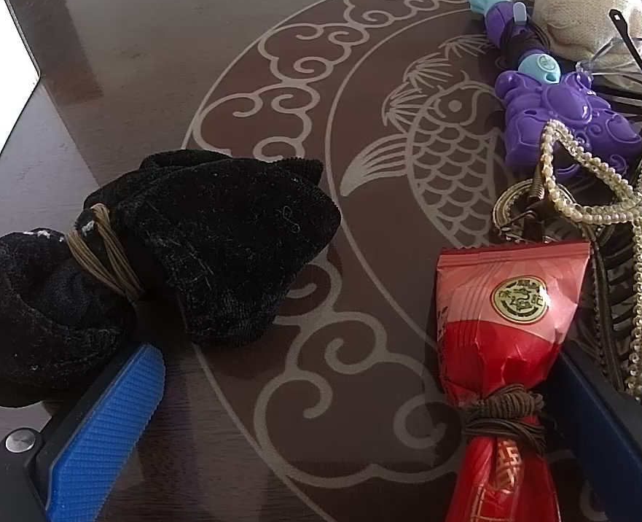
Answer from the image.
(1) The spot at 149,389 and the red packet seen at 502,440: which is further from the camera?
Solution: The spot at 149,389.
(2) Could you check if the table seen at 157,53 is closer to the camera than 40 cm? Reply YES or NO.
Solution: YES.
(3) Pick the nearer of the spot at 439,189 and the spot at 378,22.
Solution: The spot at 439,189.
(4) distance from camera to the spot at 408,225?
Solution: 13.9 cm.
